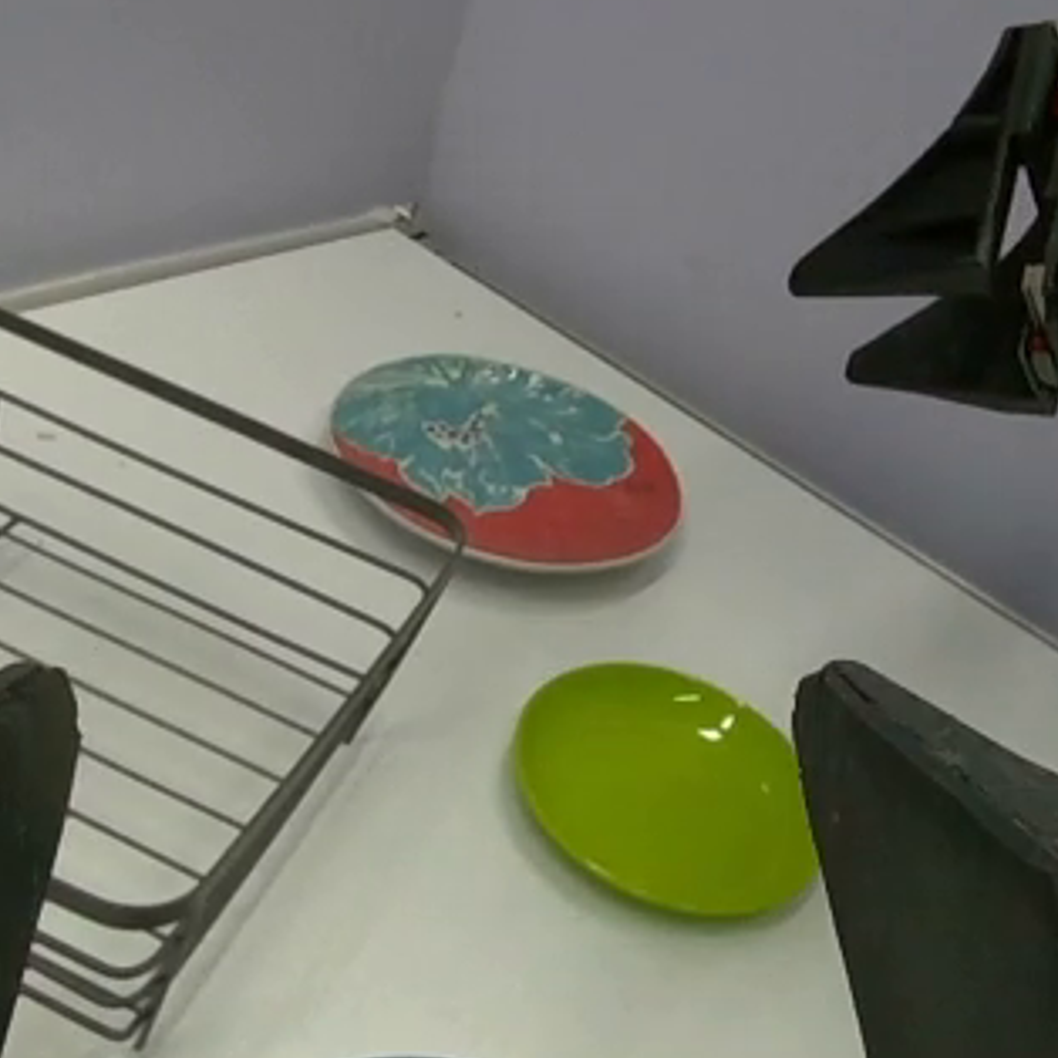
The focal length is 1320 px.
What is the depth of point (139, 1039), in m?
0.458
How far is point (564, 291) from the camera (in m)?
1.054
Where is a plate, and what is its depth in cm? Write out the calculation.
Position in the image: (554, 480)
Opposite edges: (333, 407), (678, 522)
Span in pixels = sqrt((678 - 333)^2 + (522 - 407)^2) = 364 px
Actual span: about 21.5 cm
Depth = focal length * actual span / span in pixels = 1320 * 21.5 / 364 = 78.0 cm
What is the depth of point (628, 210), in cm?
99.4
